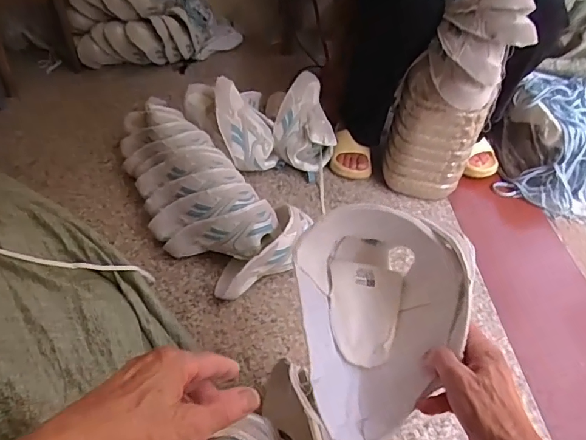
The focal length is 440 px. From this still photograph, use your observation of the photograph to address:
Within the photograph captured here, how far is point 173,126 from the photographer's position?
94.5 centimetres

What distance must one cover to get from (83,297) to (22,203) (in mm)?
156

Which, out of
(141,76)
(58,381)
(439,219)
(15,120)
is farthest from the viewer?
(141,76)

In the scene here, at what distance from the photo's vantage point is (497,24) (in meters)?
0.73

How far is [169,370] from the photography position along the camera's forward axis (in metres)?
0.28

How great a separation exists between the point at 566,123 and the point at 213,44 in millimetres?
1105

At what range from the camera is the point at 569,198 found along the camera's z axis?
1.02 metres

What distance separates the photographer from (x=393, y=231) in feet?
1.63

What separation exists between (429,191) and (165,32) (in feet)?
3.06

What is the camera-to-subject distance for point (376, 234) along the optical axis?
505 mm

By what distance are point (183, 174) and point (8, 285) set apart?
447 millimetres

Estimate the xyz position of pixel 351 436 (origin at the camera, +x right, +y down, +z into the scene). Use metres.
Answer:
(0.052, 0.195, 0.393)

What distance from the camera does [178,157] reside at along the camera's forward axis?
898 mm

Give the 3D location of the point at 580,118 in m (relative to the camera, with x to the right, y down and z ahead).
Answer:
(0.689, -0.242, 1.046)

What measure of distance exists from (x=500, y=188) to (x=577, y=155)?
0.562 feet

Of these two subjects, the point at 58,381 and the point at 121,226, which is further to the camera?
the point at 121,226

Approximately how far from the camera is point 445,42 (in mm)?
791

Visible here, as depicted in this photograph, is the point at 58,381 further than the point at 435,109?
No

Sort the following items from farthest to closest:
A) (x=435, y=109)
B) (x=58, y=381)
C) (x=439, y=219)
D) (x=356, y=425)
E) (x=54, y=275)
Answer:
(x=439, y=219)
(x=435, y=109)
(x=54, y=275)
(x=58, y=381)
(x=356, y=425)

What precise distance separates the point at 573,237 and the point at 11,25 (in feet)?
5.66

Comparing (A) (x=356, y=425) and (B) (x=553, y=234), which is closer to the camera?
(A) (x=356, y=425)

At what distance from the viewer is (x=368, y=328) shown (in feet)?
1.50

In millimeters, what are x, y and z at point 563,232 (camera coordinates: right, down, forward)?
(620, 29, 1001)
